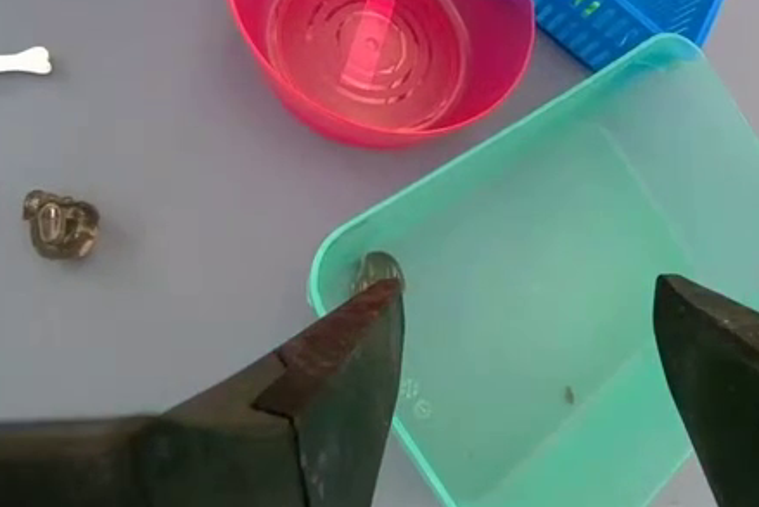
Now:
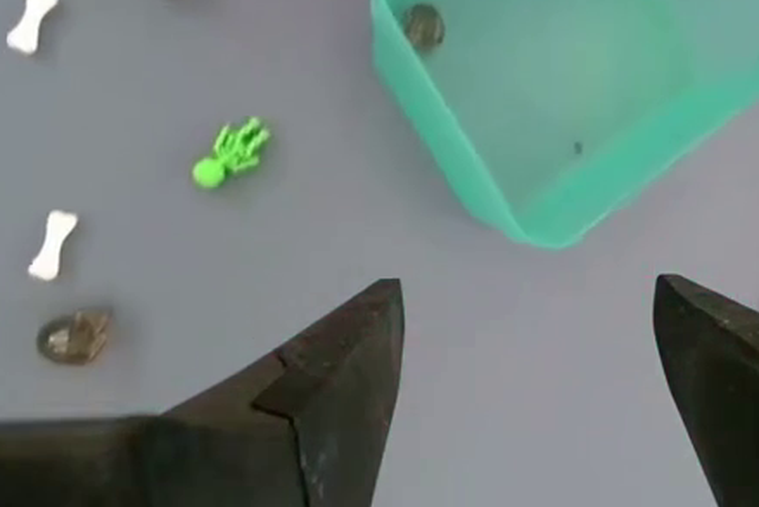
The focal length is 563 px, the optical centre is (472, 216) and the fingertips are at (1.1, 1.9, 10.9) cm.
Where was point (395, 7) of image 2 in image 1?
[332, 284]
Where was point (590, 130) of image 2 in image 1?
[583, 374]
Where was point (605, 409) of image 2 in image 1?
out of view
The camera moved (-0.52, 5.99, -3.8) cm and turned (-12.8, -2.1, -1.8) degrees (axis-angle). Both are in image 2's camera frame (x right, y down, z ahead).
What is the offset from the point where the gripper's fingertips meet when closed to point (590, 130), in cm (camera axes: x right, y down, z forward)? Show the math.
Same point in image 1: (583, 374)
Lens distortion: small
Corrected for the turn = (583, 374) rotated by (12.8, 2.1, 1.8) degrees = (597, 249)
Parallax in y = 249 − 130 = 119 px
Pixels from centre = 249 − 216 = 33 px
Depth = (focal length × move down − pixels from centre × move ahead) / parallax = (563 × 5.99 − 33 × (-3.8)) / 119 = (3372.37 − (-125.4)) / 119 = 3497.77 / 119 = 29.4 cm
Right of the camera = (x − centre x) × depth / focal length = (590 − 472) × 29.4 / 563 = 6.2 cm
Down from the camera = (y − centre y) × depth / focal length = (130 − 216) × 29.4 / 563 = -4.5 cm
From the fingertips = (right, down, depth) − fingertips = (6.2, -4.5, 29.4) − (1.1, 1.9, 10.9) = (5.1, -6.4, 18.5) cm
Between the fingers? no
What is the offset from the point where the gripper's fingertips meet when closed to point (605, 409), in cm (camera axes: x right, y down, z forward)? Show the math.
Same point in image 1: out of view, so can't triangulate
Depth ≈ 29.6 cm
Right of the camera = (x − centre x) × depth / focal length = (605 − 472) × 29.6 / 563 = 7.0 cm
Down from the camera = (y − centre y) × depth / focal length = (409 − 216) × 29.6 / 563 = 10.1 cm
From the fingertips = (right, down, depth) − fingertips = (7.0, 10.1, 29.6) − (1.1, 1.9, 10.9) = (5.9, 8.2, 18.7) cm
Between the fingers? no
